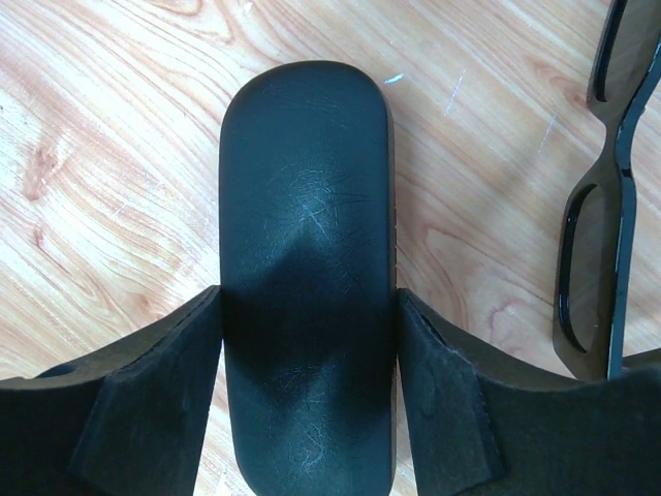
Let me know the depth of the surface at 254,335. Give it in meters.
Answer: 0.131
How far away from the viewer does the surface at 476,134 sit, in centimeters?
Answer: 14.6
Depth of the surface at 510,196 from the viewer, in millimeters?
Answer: 146
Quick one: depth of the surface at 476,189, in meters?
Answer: 0.148
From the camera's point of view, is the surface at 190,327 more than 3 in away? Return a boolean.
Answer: True
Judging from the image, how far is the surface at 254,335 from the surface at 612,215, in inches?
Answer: 4.3
